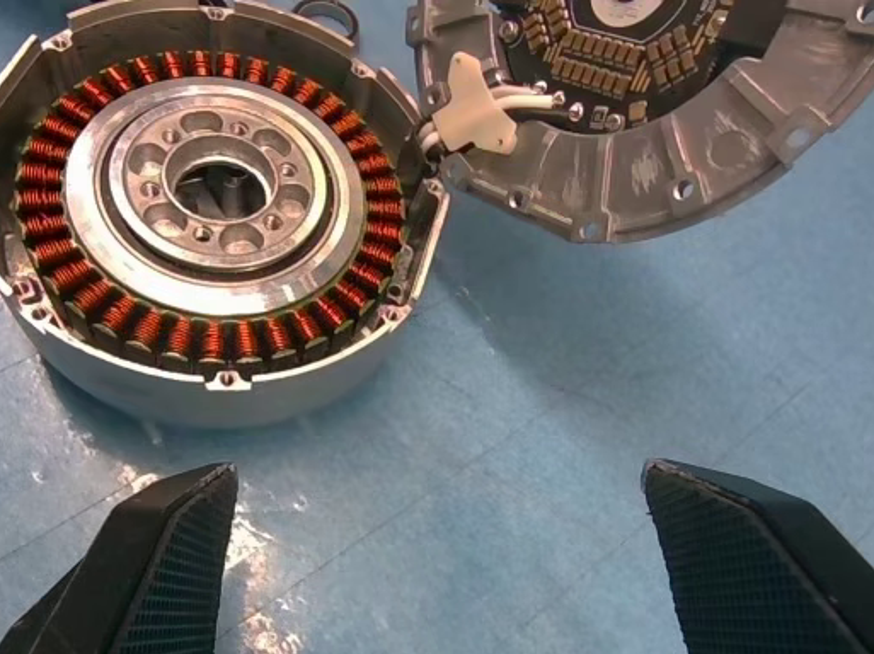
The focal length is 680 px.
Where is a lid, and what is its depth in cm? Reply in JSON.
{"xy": [609, 120], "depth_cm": 12.9}
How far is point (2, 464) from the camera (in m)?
0.145
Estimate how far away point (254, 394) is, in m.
0.131
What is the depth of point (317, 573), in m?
0.151
